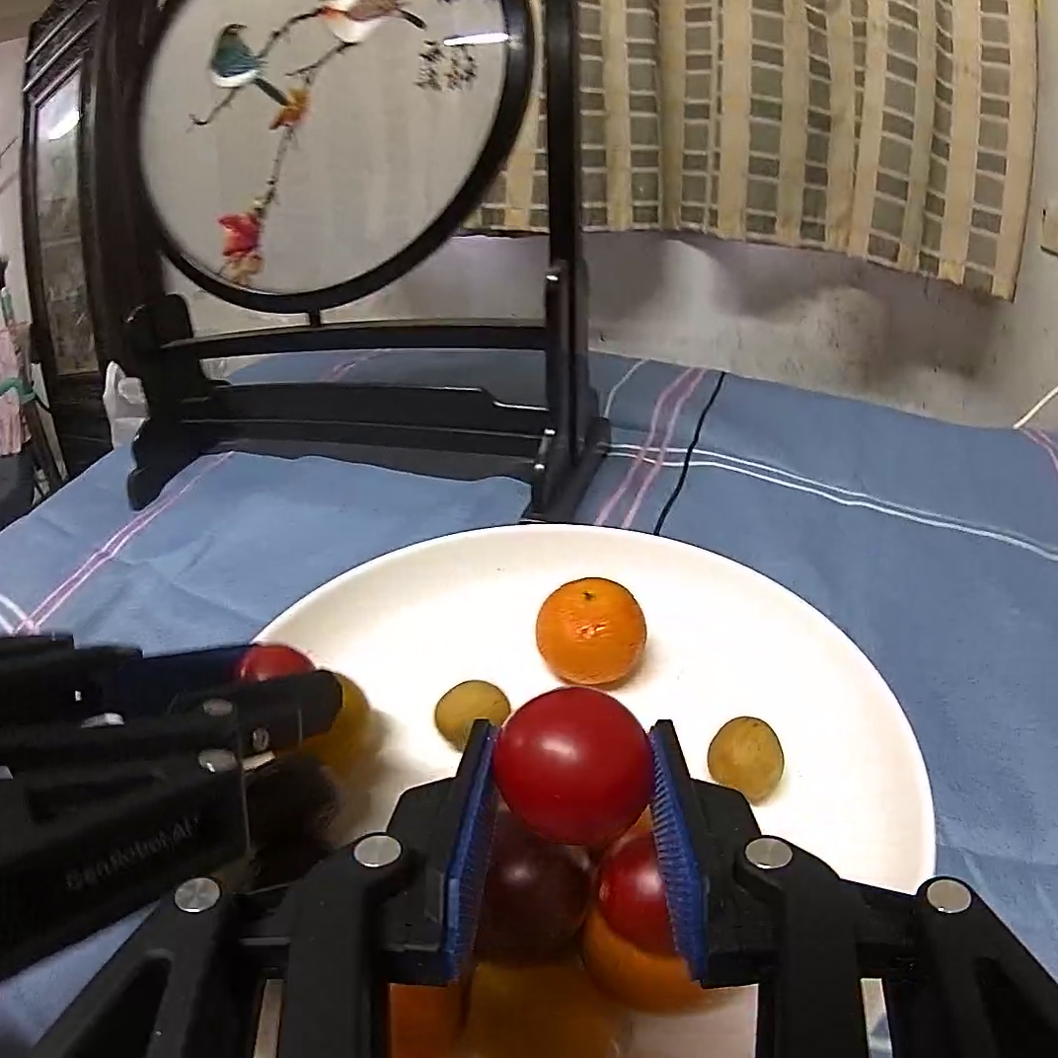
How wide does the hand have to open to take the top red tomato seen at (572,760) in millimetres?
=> 30 mm
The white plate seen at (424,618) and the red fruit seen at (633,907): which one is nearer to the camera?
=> the red fruit
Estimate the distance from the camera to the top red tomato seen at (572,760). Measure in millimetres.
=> 107 mm
